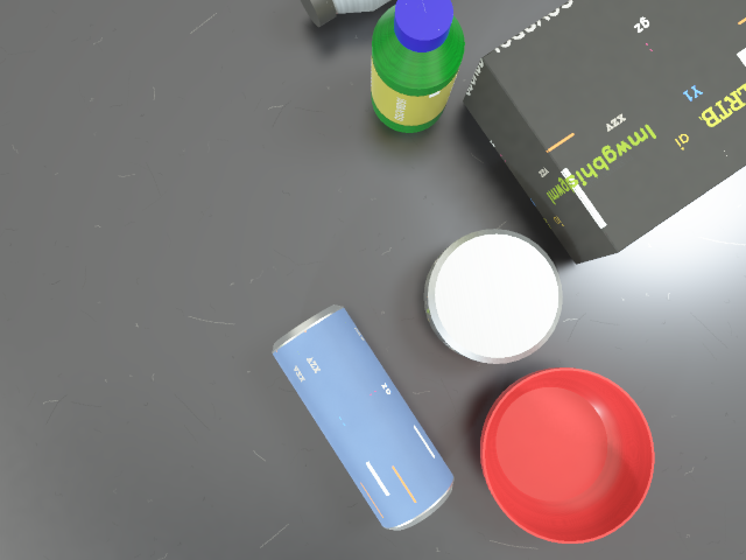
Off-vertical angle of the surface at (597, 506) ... 33 deg
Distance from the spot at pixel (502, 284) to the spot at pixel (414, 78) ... 13.4 cm
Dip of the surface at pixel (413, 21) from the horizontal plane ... 0 deg
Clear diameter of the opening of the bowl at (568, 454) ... 10.2 cm
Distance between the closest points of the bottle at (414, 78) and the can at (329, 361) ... 12.8 cm
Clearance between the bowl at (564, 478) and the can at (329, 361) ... 1.8 cm
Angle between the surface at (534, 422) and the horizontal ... 0 deg
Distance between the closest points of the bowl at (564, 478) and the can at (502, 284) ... 1.1 cm
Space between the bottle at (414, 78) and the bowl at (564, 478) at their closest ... 17.7 cm
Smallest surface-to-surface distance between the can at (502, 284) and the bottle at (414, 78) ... 8.1 cm
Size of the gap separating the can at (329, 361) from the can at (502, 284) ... 4.1 cm
